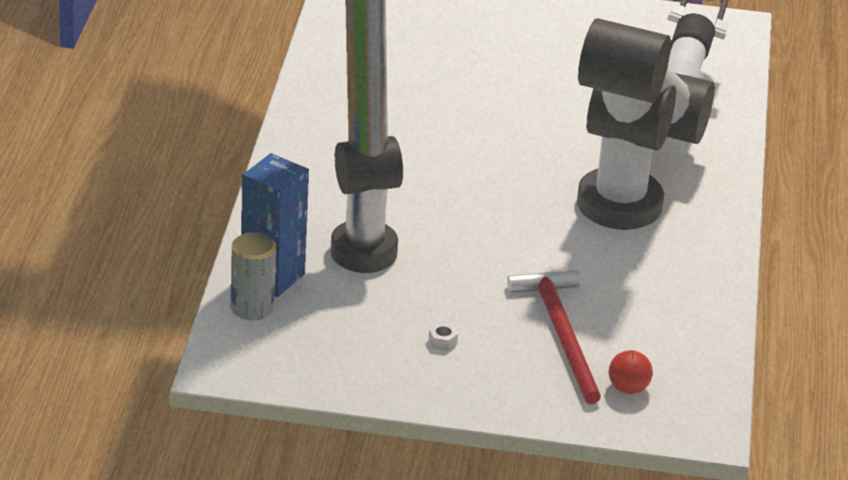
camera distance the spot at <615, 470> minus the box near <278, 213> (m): 1.19
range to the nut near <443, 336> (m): 3.83
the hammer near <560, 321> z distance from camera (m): 3.87
